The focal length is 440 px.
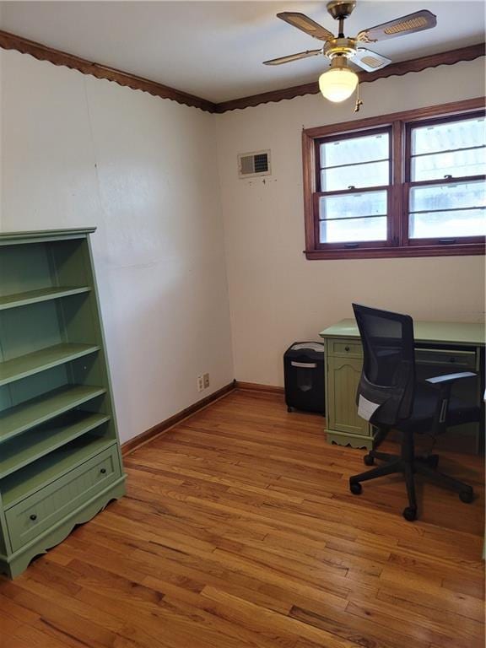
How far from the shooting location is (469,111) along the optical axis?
10.0 ft

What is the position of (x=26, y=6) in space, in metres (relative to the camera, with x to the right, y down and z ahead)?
(-1.01, -1.48, 2.05)

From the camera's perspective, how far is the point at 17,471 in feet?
7.73

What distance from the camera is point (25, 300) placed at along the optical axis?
7.08 ft

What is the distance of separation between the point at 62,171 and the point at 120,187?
0.46m

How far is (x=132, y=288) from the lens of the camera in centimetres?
321

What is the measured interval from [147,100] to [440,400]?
282cm

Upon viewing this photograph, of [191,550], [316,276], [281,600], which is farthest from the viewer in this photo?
[316,276]

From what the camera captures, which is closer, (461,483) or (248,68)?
(461,483)

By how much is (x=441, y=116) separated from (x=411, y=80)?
34 cm

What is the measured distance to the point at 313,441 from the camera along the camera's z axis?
10.7ft

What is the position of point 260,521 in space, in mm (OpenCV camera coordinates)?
(94, 1075, 2410)

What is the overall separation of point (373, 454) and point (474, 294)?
4.58 feet

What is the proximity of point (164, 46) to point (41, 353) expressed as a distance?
193 cm

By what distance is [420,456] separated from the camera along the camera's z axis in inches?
111

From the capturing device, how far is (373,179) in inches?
137

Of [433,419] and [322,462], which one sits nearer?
[433,419]

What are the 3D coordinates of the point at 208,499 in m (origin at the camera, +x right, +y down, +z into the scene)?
(-0.20, 1.05, 2.63)

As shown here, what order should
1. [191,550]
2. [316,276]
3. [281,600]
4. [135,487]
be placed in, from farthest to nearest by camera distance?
[316,276] > [135,487] > [191,550] > [281,600]

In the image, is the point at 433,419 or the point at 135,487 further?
the point at 135,487

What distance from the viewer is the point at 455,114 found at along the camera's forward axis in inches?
122

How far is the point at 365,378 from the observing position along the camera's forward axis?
98.5 inches

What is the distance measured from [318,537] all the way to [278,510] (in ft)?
0.98
